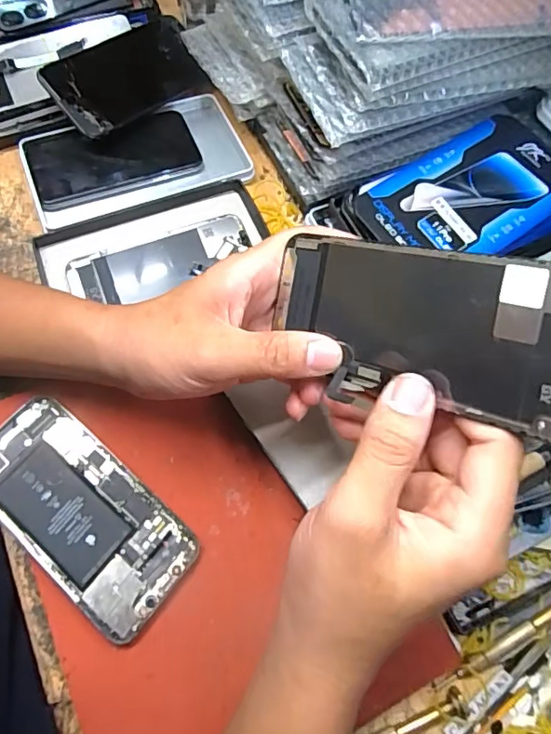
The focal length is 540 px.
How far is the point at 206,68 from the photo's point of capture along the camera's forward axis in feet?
1.386

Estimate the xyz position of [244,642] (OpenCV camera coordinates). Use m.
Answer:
(-0.021, 0.150, 0.331)

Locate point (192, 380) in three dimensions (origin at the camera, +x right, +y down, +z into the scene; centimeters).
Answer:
(-4.3, 0.4, 26.9)

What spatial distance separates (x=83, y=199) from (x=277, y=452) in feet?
0.824

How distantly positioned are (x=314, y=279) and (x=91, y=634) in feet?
0.769

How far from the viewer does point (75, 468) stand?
0.343m

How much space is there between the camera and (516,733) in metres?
0.344

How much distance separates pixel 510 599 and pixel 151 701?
216 mm

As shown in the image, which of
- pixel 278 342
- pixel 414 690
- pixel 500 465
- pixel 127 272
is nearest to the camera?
pixel 500 465

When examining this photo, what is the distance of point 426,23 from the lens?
1.076 ft

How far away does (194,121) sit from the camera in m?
0.466

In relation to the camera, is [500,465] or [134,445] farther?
[134,445]

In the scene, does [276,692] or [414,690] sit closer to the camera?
[276,692]

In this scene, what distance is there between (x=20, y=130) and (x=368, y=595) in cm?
42.7

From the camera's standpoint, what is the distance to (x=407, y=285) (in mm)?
369

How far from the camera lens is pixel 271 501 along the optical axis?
36.3cm

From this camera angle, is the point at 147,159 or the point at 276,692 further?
the point at 147,159

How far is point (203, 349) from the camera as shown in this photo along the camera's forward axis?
0.861ft

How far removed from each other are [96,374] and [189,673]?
17.1cm

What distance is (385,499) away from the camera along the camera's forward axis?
22.8 centimetres

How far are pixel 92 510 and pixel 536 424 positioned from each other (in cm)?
24.6

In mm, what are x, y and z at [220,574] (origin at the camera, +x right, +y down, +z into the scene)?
(-36, 119, 343)

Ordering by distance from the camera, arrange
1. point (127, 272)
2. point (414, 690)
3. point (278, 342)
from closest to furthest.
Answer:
point (278, 342) → point (414, 690) → point (127, 272)
